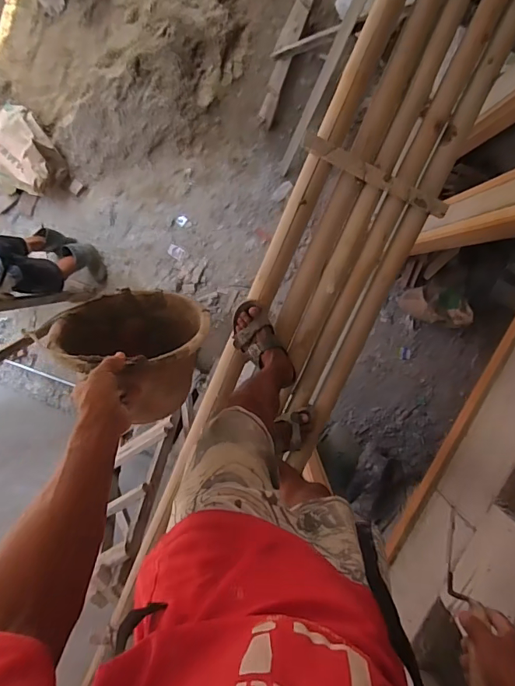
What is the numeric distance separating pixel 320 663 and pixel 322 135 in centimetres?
115.0

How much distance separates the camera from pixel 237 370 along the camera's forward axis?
48.23 inches

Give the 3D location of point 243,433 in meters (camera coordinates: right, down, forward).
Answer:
(-0.021, 0.143, 0.683)

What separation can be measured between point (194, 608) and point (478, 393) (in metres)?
0.886

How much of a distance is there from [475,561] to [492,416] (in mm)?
317

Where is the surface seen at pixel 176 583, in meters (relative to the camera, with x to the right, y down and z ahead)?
(-0.090, 0.268, 0.483)

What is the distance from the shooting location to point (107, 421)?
519 mm

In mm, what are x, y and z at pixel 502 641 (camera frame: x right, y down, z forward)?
(303, 368, 517)

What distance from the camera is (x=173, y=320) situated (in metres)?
0.837

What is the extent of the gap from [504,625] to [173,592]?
1.441ft

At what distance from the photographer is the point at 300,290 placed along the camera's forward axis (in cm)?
122.1

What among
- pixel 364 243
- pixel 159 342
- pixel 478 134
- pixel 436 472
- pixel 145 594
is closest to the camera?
pixel 145 594

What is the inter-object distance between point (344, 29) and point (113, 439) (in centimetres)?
202.9

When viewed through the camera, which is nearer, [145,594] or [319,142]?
[145,594]

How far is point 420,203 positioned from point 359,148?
219mm

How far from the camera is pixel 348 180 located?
116.5 centimetres

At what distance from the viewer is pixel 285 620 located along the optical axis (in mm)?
358

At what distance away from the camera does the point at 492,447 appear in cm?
92.6

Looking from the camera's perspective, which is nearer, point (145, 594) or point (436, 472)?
point (145, 594)

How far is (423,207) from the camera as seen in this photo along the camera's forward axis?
117.0cm

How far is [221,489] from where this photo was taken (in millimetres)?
580

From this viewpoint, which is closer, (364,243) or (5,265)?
(364,243)

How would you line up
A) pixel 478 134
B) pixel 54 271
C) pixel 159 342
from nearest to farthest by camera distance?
pixel 159 342
pixel 478 134
pixel 54 271
